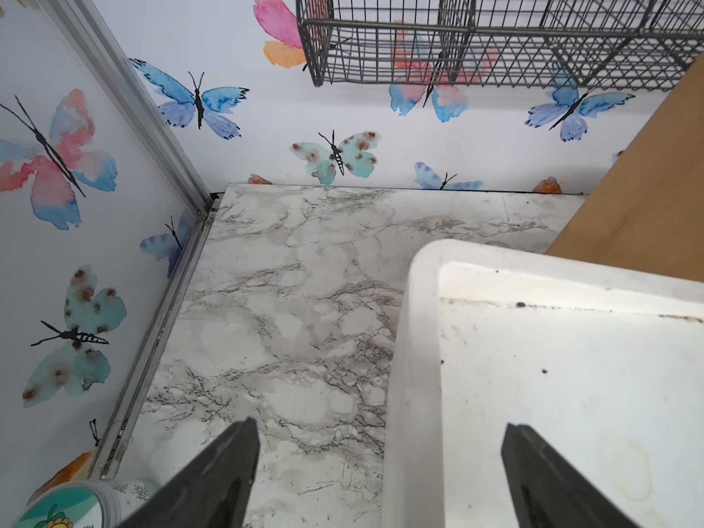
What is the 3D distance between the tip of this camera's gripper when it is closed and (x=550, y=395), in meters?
0.095

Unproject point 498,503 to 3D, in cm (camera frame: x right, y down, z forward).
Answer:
(6.0, 9.2, 11.4)

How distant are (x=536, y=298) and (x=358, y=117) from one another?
0.382m

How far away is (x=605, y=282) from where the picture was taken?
0.475 ft

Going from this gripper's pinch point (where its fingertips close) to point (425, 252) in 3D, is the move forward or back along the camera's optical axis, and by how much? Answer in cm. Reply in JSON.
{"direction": "forward", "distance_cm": 5.2}

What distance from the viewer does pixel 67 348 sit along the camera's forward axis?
380 millimetres

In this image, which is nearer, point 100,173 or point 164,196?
point 100,173

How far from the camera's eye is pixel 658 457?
119mm

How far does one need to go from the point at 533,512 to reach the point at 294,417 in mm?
332

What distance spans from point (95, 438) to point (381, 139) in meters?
0.555

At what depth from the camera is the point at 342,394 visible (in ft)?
1.227

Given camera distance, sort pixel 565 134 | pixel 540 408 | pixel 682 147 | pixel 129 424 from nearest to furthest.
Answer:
pixel 540 408
pixel 682 147
pixel 129 424
pixel 565 134

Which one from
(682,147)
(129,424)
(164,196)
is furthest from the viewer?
(164,196)

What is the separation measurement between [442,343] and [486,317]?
0.097 feet

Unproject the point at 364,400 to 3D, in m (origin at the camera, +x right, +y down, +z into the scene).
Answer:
(0.018, 0.160, 0.368)

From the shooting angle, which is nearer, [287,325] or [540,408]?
[540,408]

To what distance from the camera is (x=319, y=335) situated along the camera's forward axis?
415 millimetres

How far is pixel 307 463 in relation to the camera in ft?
1.112

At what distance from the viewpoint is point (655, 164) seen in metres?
0.219

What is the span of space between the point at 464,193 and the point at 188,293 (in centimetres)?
48.7

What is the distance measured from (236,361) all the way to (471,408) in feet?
1.147

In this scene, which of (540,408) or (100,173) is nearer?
(540,408)

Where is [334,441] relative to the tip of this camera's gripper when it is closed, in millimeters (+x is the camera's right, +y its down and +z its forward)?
(-28, 144, 253)

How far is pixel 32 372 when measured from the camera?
0.348 m

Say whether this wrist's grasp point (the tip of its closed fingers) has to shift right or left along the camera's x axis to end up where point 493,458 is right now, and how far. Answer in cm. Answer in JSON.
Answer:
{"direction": "right", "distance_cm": 5.2}

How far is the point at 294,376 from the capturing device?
0.390 m

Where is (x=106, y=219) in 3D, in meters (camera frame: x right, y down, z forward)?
(-0.322, -0.055, 0.424)
